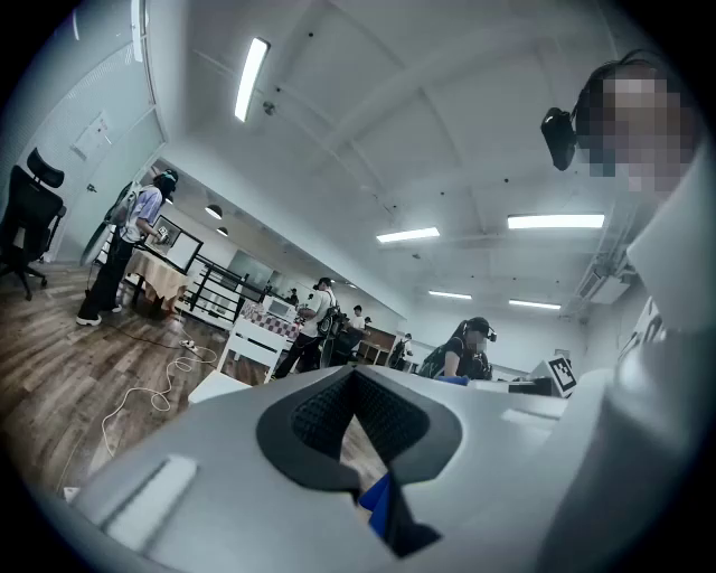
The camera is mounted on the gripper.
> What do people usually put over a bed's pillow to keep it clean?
A pillowcase
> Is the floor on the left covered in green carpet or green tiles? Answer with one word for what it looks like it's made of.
Wood
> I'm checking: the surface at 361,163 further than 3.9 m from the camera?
no
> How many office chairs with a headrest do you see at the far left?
There is one office chair with a headrest there.
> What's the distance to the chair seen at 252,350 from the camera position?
0.99 m
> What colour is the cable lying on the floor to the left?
The cable on the floor is white.
